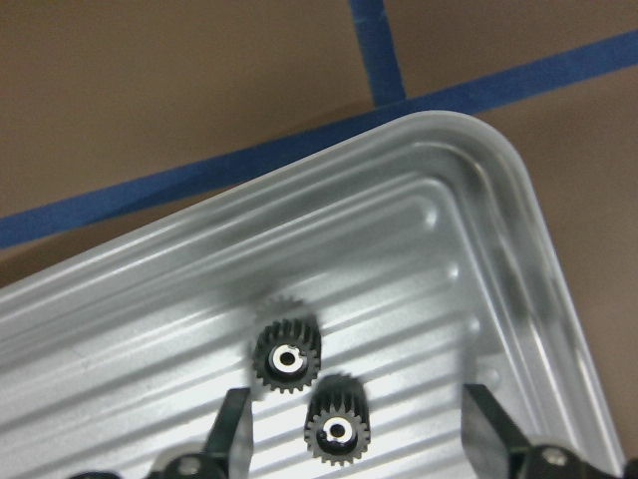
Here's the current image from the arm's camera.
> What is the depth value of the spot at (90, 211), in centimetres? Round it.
15 centimeters
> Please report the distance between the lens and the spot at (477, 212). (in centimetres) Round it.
14 centimeters
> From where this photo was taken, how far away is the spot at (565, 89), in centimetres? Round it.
14 centimeters
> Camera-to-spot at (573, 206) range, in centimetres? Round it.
15 centimeters
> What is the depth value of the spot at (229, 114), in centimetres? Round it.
14 centimeters
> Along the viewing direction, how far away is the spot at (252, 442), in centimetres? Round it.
15 centimeters
